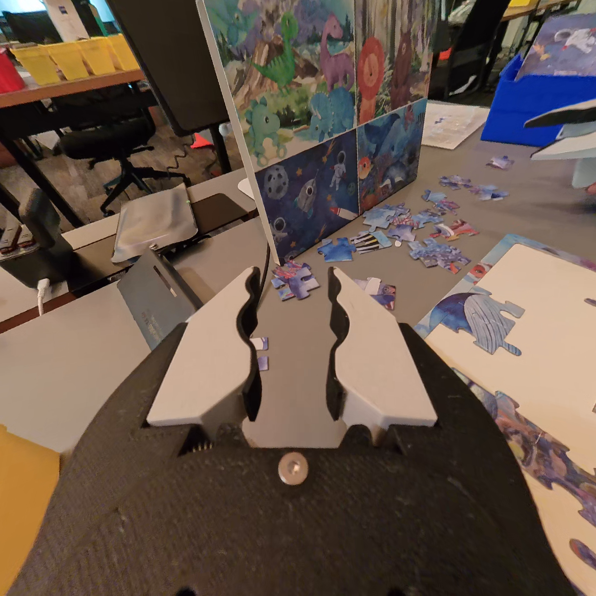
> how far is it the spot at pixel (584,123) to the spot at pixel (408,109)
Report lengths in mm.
Roughly 197 mm.
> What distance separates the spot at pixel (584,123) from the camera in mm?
Roughly 293 mm.
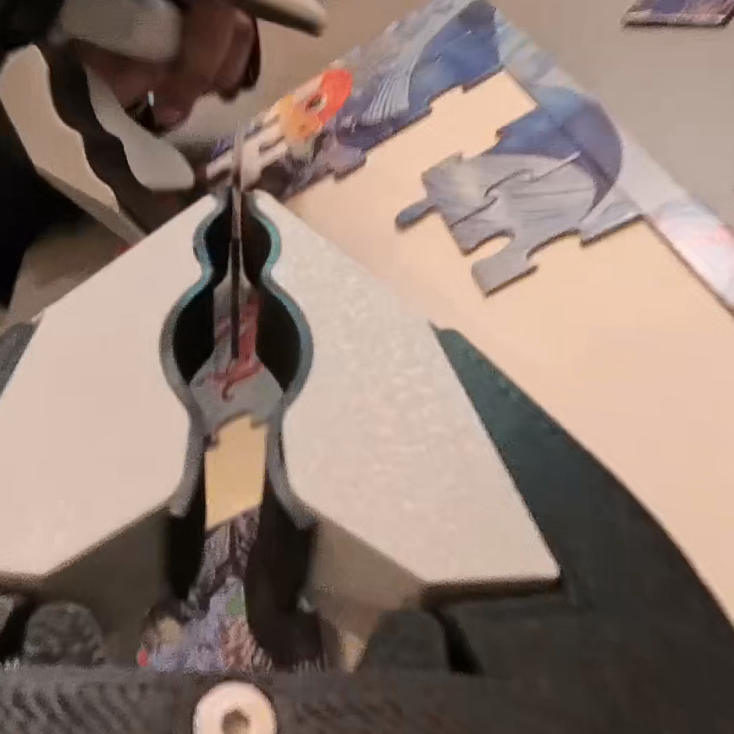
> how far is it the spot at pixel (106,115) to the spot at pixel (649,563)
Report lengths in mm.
Roughly 206 mm.
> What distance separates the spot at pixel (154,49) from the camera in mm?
Roughly 217 mm.
